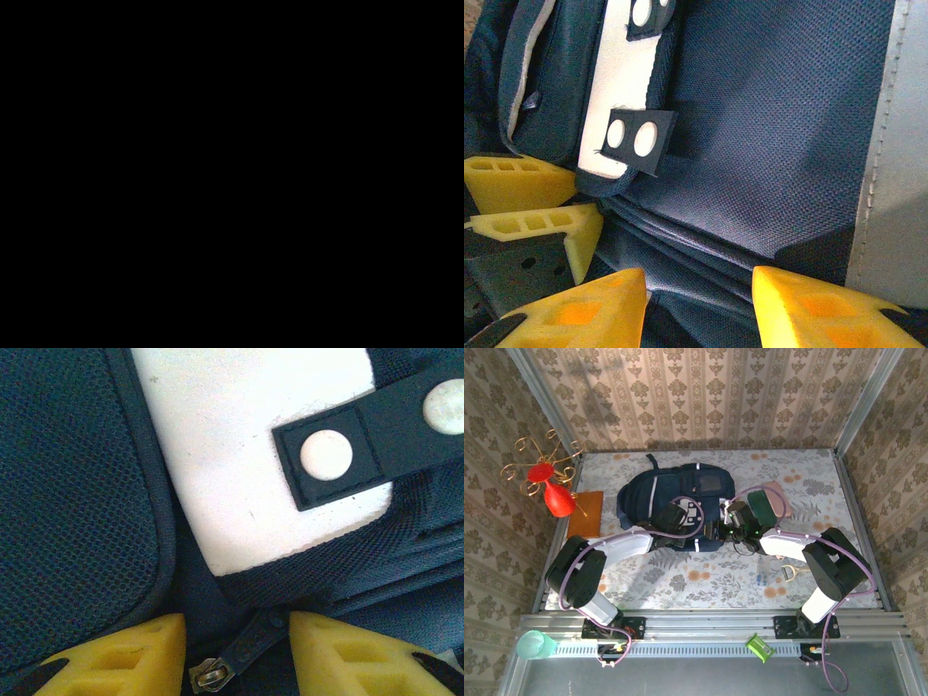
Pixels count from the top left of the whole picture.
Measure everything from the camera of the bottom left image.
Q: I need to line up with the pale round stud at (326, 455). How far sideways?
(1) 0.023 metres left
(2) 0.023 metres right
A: (2) 0.023 metres right
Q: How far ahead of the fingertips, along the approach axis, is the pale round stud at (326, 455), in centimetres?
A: 0.8 centimetres
